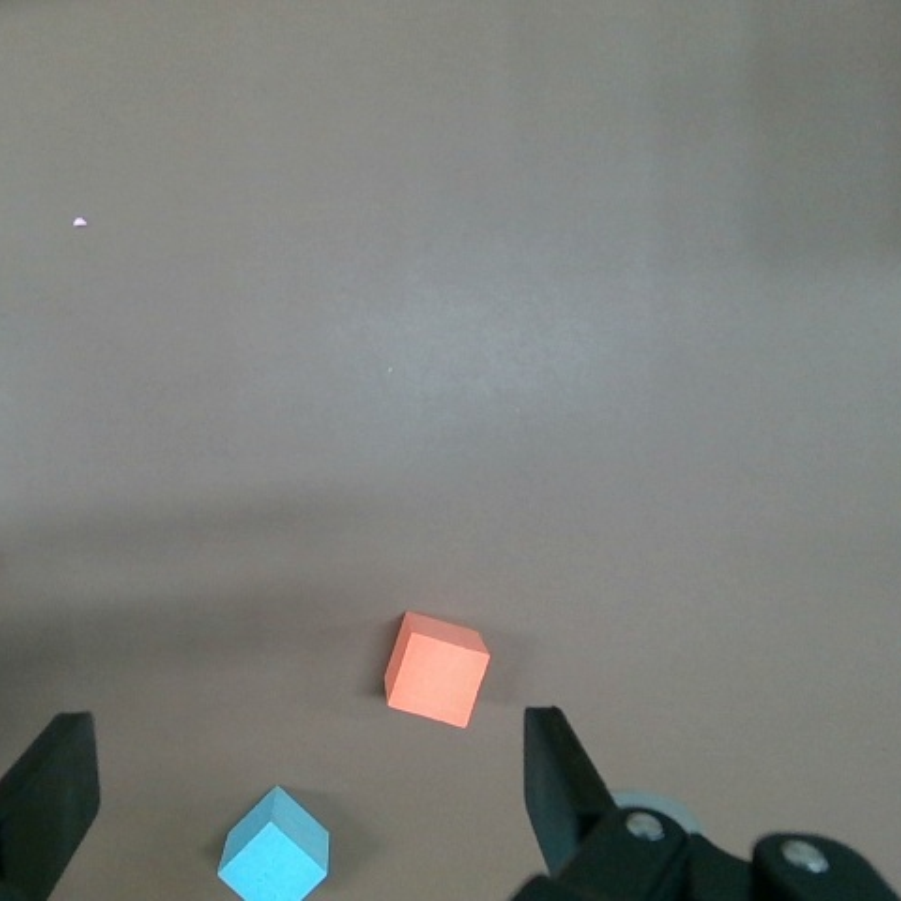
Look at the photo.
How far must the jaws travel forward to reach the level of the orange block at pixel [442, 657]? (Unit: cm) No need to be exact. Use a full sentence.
The approach depth from the fingertips to the orange block at pixel [442, 657] is about 36 centimeters.
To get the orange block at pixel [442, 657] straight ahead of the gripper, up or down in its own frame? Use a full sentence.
In the end effector's frame, the vertical direction toward the orange block at pixel [442, 657] is down.
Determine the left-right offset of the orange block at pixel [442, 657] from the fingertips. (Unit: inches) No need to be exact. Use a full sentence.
Seen from the wrist camera, the orange block at pixel [442, 657] is offset from the fingertips by 3 inches to the right.
